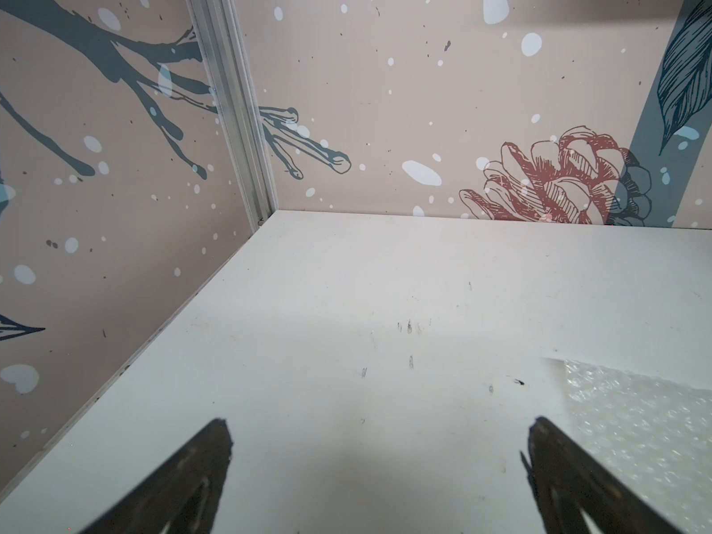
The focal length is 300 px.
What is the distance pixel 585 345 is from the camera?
0.797ft

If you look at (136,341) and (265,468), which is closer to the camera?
(265,468)

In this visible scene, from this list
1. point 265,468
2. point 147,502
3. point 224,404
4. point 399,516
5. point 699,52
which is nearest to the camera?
point 147,502

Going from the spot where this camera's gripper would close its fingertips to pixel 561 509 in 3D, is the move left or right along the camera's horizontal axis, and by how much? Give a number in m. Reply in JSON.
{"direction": "right", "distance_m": 0.048}

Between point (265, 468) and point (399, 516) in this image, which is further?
point (265, 468)

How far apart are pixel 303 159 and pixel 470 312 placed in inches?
13.80

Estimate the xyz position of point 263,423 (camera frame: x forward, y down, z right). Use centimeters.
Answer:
(22.1, 10.4, -6.5)

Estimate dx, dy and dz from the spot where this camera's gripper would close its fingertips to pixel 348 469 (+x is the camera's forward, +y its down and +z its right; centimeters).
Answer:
(9.6, 7.0, -1.1)

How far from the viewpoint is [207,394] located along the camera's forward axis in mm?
244

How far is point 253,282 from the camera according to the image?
355mm

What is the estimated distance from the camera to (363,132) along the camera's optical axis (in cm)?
44.9

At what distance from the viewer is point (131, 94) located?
32.3cm

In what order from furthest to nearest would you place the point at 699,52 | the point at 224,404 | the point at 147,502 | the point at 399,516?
1. the point at 699,52
2. the point at 224,404
3. the point at 399,516
4. the point at 147,502

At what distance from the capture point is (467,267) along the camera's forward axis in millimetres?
342

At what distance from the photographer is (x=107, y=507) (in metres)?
0.19

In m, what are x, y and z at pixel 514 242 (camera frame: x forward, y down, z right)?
(0.373, -0.030, 0.205)

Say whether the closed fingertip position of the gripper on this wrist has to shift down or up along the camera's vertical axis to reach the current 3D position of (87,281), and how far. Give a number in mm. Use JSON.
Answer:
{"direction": "up", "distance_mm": 37}

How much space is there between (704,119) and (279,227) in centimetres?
57.8

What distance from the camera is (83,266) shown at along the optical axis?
294mm

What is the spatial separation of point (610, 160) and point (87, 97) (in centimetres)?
60.6

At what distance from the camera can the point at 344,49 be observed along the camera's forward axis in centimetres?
39.8

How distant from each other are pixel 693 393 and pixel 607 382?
5.7 centimetres

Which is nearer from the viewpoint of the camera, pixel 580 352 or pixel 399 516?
pixel 399 516

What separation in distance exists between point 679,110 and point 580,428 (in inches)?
16.36

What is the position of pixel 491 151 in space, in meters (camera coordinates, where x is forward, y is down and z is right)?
(0.421, -0.159, 0.198)

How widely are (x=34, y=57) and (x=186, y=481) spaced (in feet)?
1.11

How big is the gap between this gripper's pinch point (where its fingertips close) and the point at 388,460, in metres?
0.12
